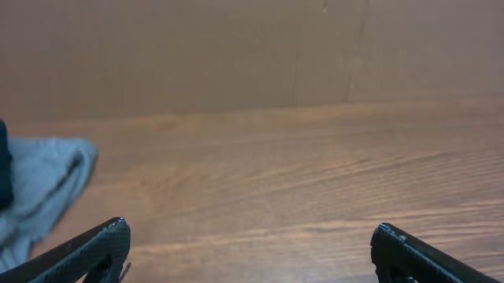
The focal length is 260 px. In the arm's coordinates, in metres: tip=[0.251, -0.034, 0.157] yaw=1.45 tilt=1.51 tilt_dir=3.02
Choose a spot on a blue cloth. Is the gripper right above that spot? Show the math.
Blue cloth: pixel (53, 161)
Spot straight below the gripper: below the image
Offset right in the image ~ -0.269 m
Offset up in the image ~ 0.217 m
Image right, in the arm's axes = (cos(yaw), sin(yaw)) = (cos(1.45), sin(1.45)) = (0.121, 0.993)
Image up, in the arm's axes = (-sin(yaw), cos(yaw)) = (-0.993, 0.121)
Move = offset right * image right + offset up * image up = -0.269 * (0.121, 0.993) + 0.217 * (-0.993, 0.121) = (-0.248, -0.241) m
Goal = tip + move = (0.251, -0.034) + (-0.248, -0.241) = (0.003, -0.275) m
Distance to move = sqrt((-0.248)**2 + (-0.241)**2) = 0.346 m
Lined up (within 0.02 m)? 0.346 >= 0.02, so no
